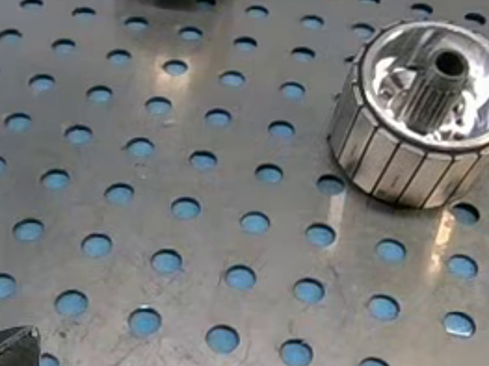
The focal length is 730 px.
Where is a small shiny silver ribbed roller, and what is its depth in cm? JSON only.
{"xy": [426, 110], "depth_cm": 15.1}
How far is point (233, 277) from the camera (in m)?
0.155
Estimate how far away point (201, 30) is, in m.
0.202
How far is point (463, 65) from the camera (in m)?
0.150
